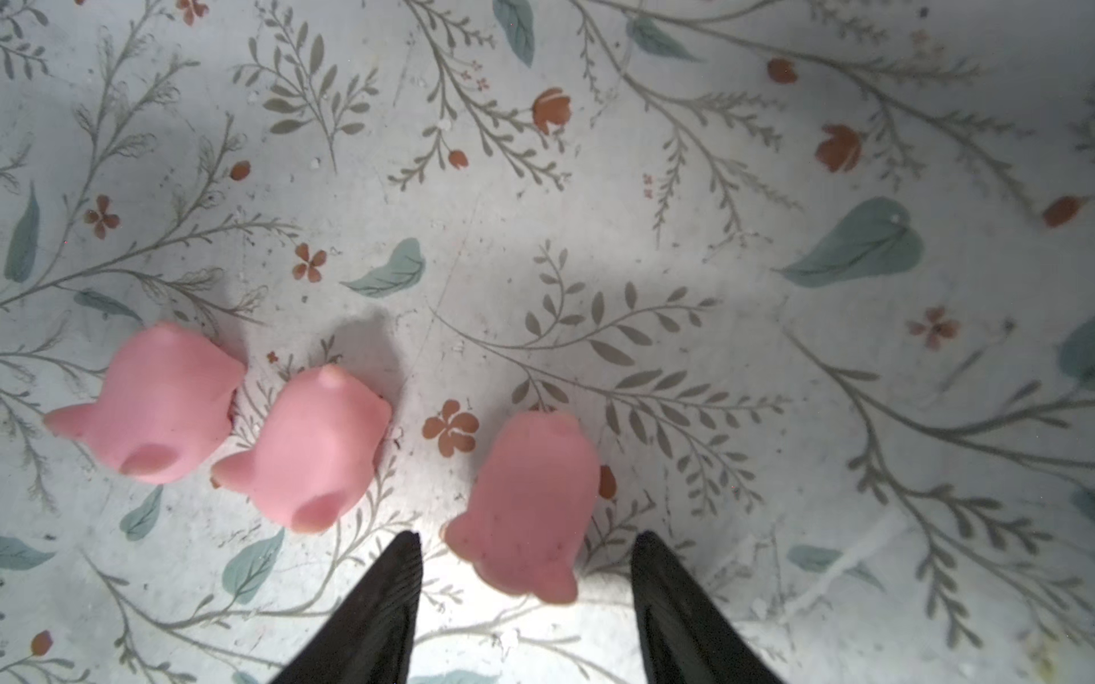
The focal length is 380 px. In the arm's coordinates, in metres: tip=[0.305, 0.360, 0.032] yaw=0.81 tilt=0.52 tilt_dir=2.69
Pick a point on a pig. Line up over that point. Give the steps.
Pig: at (528, 492)
Going straight down, the gripper lands at: (523, 552)
Error right in the image ≈ 0.002 m
Error up in the image ≈ 0.016 m
Image right, in the arm's axes = (cos(yaw), sin(yaw)) = (cos(0.81), sin(0.81)) = (0.689, 0.724)
Image up, in the arm's axes = (-sin(yaw), cos(yaw)) = (-0.724, 0.689)
Move = error right × image right + error up × image up = 0.002 × (0.689, 0.724) + 0.016 × (-0.724, 0.689) = (-0.010, 0.012) m
Goal = tip + move = (0.305, 0.360) + (-0.010, 0.012) = (0.295, 0.372) m
Length of the move = √((-0.010)² + 0.012²) = 0.016 m
Already lined up (within 0.02 m)? 0.016 < 0.02, so yes
